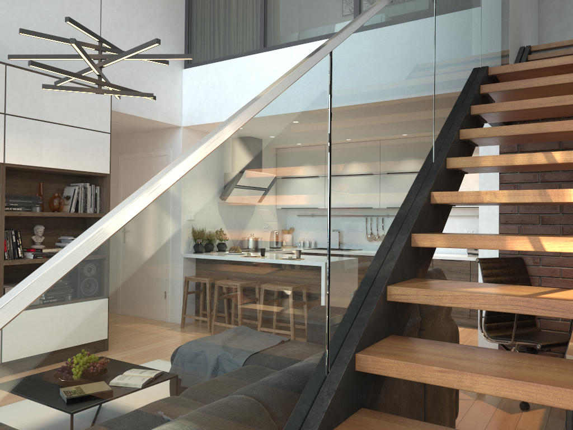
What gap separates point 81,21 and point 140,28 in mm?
748

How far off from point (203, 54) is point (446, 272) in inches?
156

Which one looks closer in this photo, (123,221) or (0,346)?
(0,346)

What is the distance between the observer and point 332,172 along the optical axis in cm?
144

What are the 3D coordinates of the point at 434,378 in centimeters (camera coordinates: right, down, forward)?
(40, 44, 135)

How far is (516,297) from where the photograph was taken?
1.47 m

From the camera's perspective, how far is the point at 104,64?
282 centimetres

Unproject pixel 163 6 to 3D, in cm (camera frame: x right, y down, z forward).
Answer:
(-144, -243, 579)

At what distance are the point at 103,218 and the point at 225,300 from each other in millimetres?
339

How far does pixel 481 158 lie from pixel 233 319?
163cm

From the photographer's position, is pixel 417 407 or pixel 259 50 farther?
pixel 259 50

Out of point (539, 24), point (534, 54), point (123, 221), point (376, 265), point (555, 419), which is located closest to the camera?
point (123, 221)

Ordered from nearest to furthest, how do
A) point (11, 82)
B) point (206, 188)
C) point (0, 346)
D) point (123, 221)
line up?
point (0, 346) → point (123, 221) → point (206, 188) → point (11, 82)

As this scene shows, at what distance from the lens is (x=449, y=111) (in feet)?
8.35

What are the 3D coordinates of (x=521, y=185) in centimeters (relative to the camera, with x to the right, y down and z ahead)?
(191, -24, 403)

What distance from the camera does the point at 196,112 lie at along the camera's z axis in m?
5.93

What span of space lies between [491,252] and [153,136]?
14.0 feet

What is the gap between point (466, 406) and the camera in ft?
11.2

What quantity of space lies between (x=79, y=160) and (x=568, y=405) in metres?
4.27

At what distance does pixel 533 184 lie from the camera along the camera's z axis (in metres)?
3.98

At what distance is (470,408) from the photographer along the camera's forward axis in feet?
11.1

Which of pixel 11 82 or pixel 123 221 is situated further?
pixel 11 82

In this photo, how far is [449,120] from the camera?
8.35 feet
